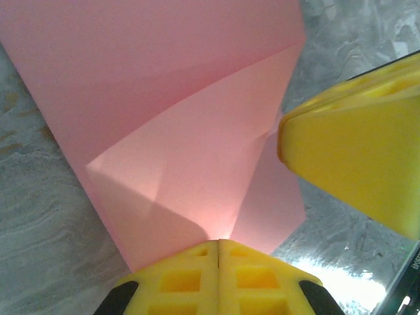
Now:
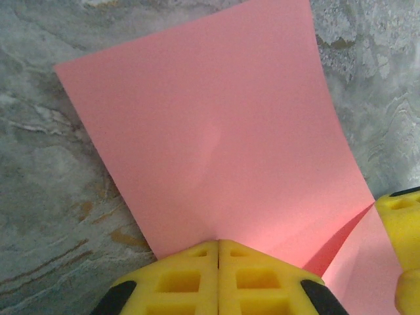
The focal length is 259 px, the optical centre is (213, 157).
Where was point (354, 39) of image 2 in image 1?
out of view
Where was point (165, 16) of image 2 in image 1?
out of view
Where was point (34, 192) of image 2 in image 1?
out of view
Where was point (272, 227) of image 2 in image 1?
[219, 150]
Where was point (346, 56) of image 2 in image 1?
out of view
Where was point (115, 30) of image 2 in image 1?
out of view
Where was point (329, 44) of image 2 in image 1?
out of view
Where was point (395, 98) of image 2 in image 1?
[346, 42]
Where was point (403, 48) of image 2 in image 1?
out of view
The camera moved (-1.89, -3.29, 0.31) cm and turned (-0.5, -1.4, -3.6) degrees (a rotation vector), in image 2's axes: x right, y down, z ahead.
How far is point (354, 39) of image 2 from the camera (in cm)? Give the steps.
In image 1: out of view, so can't triangulate
Depth ~ 12.4 cm
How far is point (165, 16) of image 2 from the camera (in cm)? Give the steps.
In image 1: out of view, so can't triangulate
Depth ~ 7.2 cm
